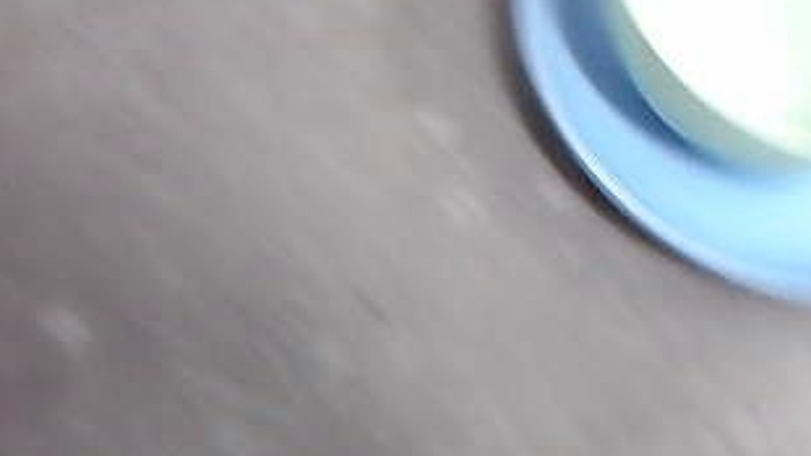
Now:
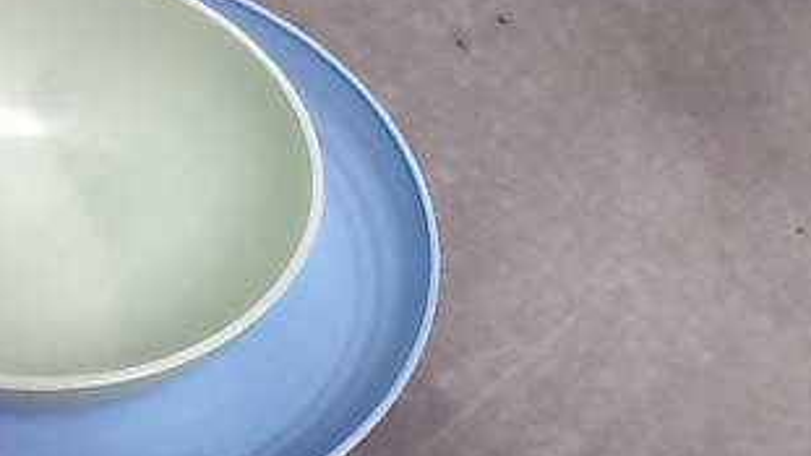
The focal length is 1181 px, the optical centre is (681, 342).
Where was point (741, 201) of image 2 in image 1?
out of view
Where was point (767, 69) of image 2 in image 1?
out of view
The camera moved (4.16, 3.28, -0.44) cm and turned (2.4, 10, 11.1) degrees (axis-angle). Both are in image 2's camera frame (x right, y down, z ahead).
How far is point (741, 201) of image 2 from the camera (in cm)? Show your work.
Match in image 1: out of view, so can't triangulate
Depth ≈ 49.0 cm
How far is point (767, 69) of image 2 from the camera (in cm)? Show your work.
Match in image 1: out of view, so can't triangulate
Depth ≈ 53.7 cm
